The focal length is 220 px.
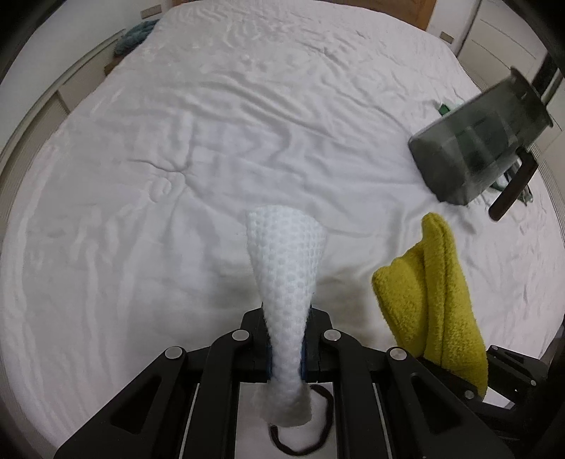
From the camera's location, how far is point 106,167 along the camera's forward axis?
0.222 meters

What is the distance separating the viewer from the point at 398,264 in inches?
4.84

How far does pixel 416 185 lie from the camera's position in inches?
9.62

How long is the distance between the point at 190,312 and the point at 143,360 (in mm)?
74

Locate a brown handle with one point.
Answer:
[514, 187]

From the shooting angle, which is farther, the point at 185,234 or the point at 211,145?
the point at 211,145

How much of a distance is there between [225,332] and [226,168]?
0.173 m

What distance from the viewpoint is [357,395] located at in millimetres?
49

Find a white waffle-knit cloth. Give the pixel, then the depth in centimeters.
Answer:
(286,261), 8.8 centimeters

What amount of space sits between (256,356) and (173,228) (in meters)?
0.175

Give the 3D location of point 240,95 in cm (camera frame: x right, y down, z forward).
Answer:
(-6.6, -22.4, 28.1)

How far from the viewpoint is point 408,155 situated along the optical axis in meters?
0.262

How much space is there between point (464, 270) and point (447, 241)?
175mm

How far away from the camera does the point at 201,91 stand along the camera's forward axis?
283 millimetres

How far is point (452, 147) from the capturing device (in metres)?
0.203

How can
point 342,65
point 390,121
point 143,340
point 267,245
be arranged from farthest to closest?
point 342,65 → point 390,121 → point 143,340 → point 267,245

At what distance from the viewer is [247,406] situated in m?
0.150

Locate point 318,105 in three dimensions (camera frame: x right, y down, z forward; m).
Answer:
(0.055, -0.205, 0.283)

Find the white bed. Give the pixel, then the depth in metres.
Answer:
[177,141], 0.242 metres

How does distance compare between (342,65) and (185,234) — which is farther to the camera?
(342,65)
